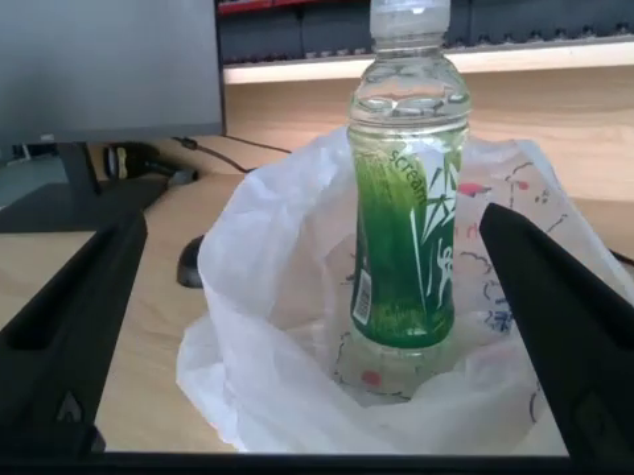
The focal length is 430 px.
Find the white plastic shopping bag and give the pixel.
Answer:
(274, 304)

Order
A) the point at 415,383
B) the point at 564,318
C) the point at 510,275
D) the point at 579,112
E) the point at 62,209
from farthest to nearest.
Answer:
1. the point at 62,209
2. the point at 579,112
3. the point at 415,383
4. the point at 510,275
5. the point at 564,318

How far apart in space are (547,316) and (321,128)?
571 mm

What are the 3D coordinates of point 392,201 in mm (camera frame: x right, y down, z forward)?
(41, -20, 240)

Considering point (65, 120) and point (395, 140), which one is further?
point (65, 120)

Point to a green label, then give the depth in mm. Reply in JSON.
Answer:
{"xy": [406, 238], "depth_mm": 247}

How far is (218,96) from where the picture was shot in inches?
21.08

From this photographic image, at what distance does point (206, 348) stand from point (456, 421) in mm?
138

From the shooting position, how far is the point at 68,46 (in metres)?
0.55

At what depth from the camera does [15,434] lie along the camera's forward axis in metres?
0.06

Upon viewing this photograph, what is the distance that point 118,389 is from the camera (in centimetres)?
29.3

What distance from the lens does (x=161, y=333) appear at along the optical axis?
0.35 meters

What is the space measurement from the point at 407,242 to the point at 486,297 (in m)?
0.13

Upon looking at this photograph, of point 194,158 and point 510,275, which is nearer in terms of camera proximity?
point 510,275

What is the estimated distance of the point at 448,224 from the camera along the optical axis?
25.0 cm

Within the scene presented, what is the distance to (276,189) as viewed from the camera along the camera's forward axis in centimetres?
25.4

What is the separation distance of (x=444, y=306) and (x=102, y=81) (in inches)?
20.71

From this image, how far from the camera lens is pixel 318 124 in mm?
638

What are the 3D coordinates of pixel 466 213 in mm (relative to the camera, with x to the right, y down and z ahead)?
(127, -21, 379)
